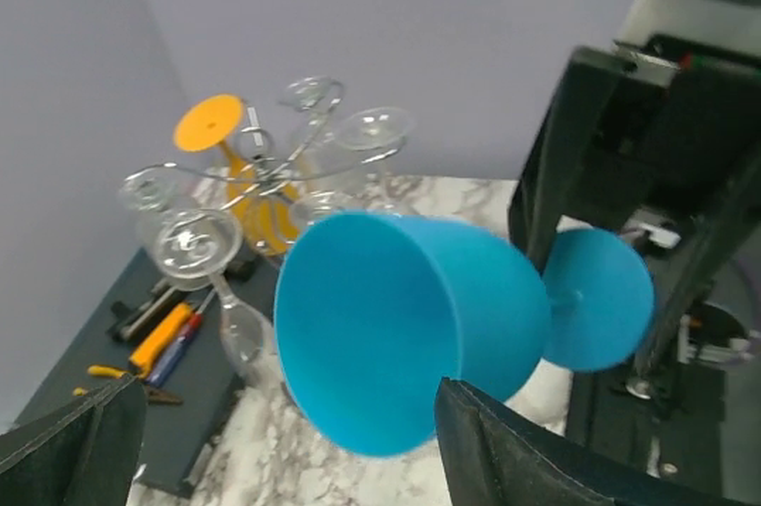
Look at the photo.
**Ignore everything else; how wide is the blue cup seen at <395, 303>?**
9.8 cm

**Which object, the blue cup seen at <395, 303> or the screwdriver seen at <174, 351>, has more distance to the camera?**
The screwdriver

